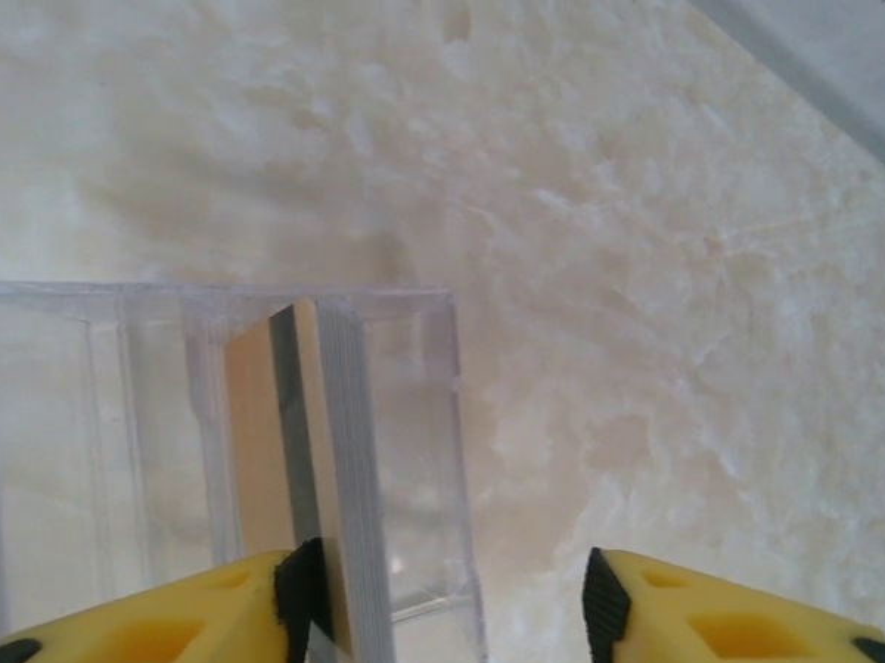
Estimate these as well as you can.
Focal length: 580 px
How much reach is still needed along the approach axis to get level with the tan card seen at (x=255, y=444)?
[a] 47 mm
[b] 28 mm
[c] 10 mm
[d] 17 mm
[b] 28 mm

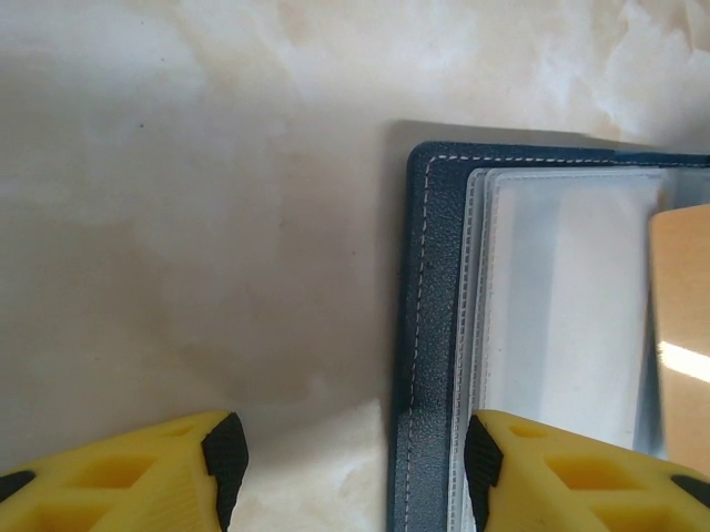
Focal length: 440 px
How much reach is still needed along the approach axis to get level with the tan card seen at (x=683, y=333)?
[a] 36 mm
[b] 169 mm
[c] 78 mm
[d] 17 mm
[a] 36 mm

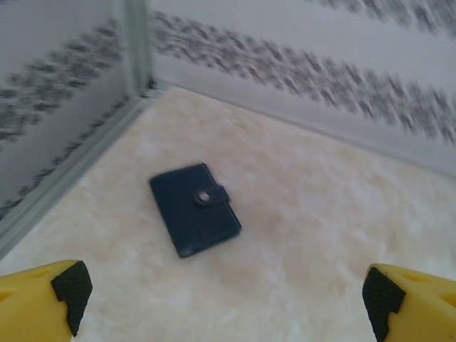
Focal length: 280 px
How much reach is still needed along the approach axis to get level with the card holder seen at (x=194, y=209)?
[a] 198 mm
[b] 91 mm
[a] 198 mm

